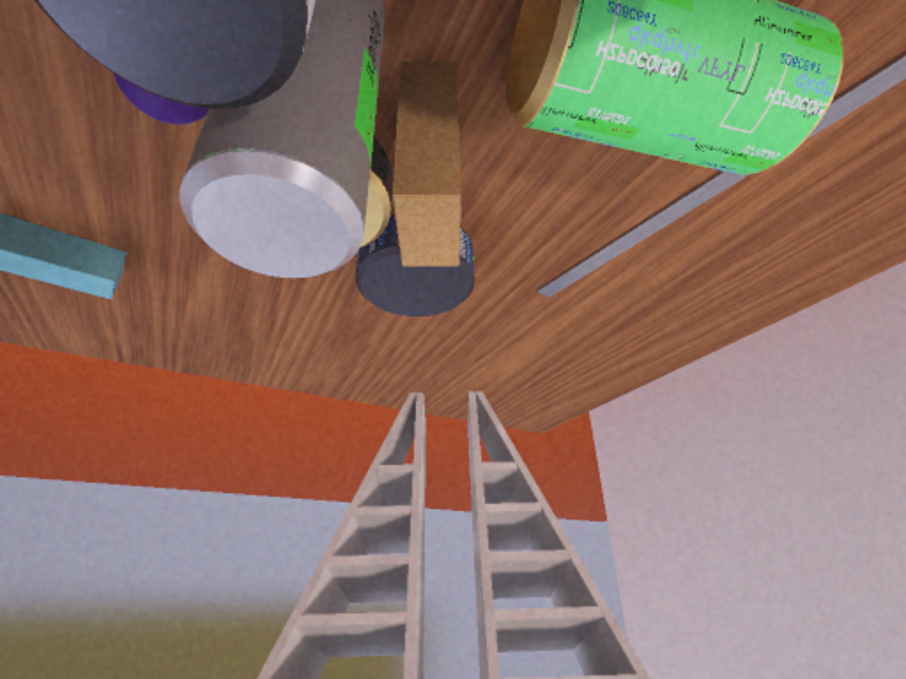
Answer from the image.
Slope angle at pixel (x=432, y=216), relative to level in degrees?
0
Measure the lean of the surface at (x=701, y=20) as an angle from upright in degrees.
32
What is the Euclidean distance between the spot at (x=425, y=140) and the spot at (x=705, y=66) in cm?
11.0
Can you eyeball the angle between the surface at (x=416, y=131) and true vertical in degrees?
0
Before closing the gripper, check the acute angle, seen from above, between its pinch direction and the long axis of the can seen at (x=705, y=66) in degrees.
14
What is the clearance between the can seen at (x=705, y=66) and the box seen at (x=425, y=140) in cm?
2.2
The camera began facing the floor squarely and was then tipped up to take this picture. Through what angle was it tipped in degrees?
60
